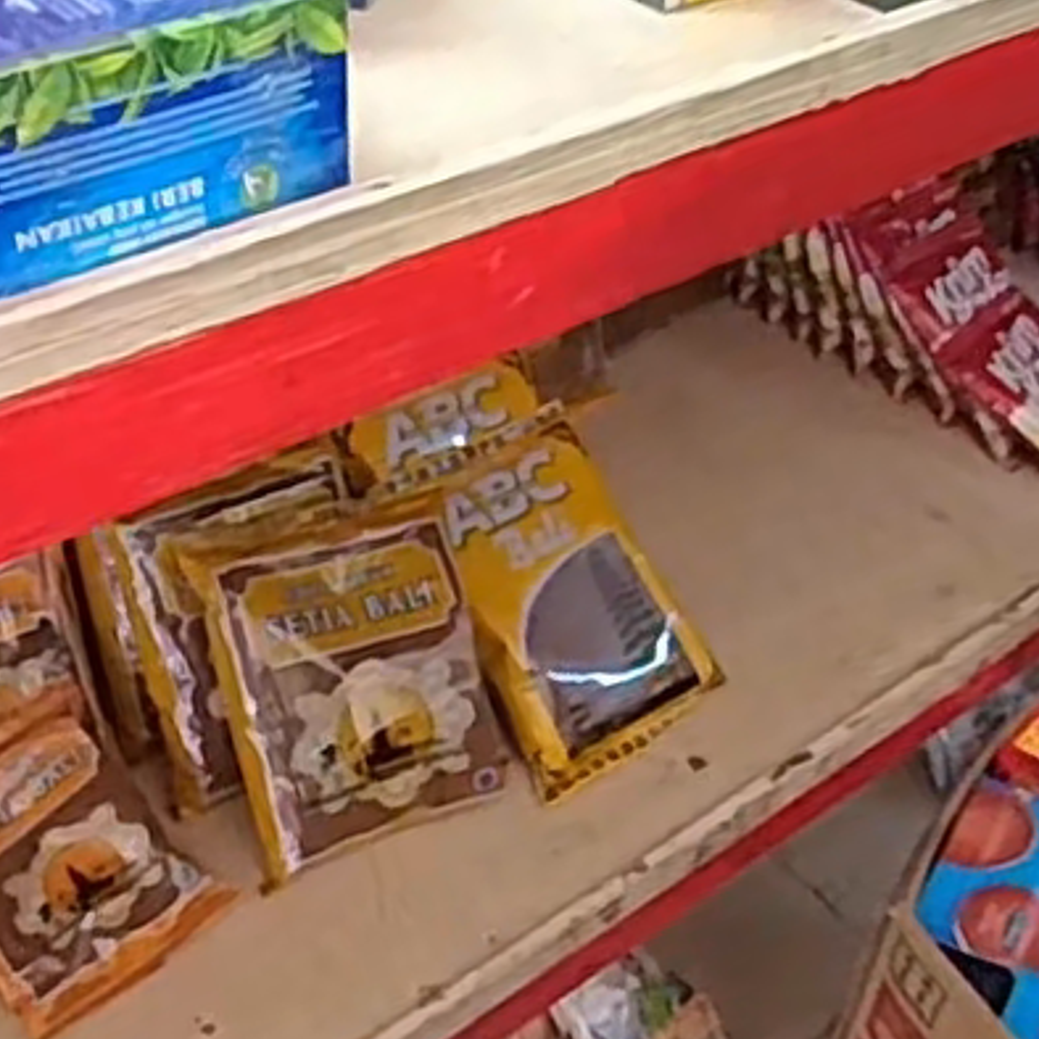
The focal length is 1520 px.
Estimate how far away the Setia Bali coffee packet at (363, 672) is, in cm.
72.4
